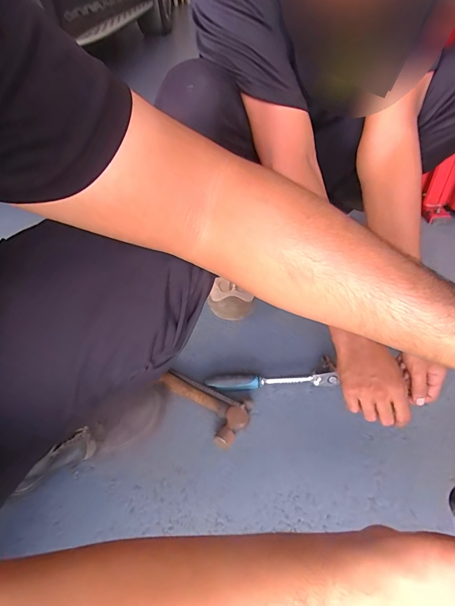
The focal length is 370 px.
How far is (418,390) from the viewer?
1.883 feet

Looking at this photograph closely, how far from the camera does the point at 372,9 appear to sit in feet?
2.121

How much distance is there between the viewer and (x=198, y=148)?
259 millimetres

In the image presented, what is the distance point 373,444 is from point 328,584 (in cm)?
43.3

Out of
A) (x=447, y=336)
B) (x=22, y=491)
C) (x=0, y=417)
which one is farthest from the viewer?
(x=22, y=491)

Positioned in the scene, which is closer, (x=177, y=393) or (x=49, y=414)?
(x=49, y=414)

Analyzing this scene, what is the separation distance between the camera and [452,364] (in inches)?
10.15

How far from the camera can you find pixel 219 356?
73.4 cm

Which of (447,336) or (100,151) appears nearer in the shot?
(100,151)

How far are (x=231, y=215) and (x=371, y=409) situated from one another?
0.415 m

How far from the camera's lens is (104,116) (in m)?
0.212

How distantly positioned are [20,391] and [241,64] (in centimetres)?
47.0

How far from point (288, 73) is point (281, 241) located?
36.5 centimetres

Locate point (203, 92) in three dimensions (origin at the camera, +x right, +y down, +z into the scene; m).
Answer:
(-0.029, -0.259, 0.459)

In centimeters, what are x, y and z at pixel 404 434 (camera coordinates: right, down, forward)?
(29.2, 21.8, 61.4)

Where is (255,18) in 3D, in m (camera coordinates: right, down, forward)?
(0.036, -0.363, 0.476)

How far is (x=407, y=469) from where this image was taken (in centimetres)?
56.3

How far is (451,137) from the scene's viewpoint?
61.1 cm

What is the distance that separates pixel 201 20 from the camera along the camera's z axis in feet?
1.648

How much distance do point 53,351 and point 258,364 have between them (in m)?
0.447

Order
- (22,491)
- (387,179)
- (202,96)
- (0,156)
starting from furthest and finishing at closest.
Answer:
(387,179) > (22,491) > (202,96) > (0,156)

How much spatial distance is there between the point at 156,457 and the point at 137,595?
40.9 cm
